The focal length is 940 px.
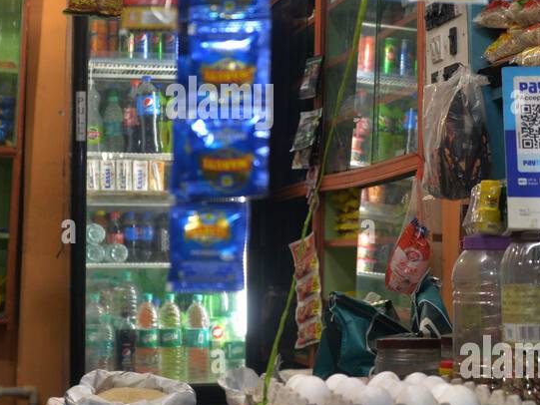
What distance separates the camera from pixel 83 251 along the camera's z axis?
5.07m

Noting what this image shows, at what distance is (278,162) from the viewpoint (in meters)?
6.04

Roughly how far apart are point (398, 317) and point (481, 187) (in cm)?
180

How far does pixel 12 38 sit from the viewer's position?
5734 mm

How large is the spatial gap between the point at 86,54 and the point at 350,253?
1.82m

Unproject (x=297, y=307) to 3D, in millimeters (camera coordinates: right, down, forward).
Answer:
(102, 391, 3568)

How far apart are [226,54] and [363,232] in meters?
3.52

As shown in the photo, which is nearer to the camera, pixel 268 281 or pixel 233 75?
pixel 233 75

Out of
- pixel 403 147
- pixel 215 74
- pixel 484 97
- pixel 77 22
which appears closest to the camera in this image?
pixel 215 74

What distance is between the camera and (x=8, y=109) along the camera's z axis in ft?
18.5

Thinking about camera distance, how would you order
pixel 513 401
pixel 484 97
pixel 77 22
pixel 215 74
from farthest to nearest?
pixel 77 22 → pixel 484 97 → pixel 513 401 → pixel 215 74

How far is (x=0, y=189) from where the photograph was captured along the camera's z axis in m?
5.91

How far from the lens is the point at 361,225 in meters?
4.56

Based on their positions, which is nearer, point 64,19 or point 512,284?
point 512,284

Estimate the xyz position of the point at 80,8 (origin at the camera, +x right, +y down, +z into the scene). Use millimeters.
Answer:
(-644, -659, 3147)

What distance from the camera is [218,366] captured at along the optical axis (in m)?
5.51

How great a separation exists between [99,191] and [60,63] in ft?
3.23

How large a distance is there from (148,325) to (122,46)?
5.32 ft

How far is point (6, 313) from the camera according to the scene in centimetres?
559

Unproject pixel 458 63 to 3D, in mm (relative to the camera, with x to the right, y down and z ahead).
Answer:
(651, -483, 3285)

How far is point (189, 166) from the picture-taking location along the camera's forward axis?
1024 millimetres

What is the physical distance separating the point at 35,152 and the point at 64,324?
1.06 metres
